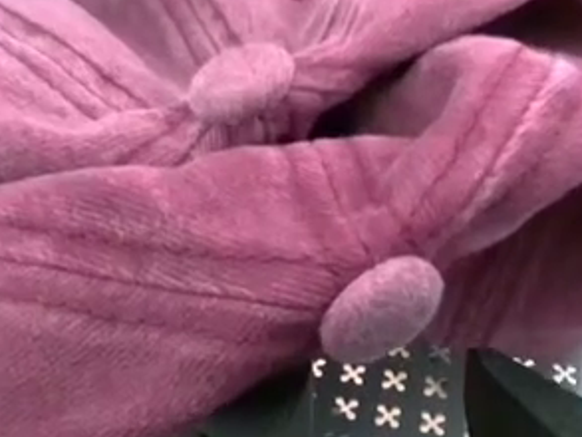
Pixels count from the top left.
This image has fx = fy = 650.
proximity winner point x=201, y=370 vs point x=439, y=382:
point x=201, y=370
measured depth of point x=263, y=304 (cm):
9
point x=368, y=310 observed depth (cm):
9
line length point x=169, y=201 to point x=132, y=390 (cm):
3
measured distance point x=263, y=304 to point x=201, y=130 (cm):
3
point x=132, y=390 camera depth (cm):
9
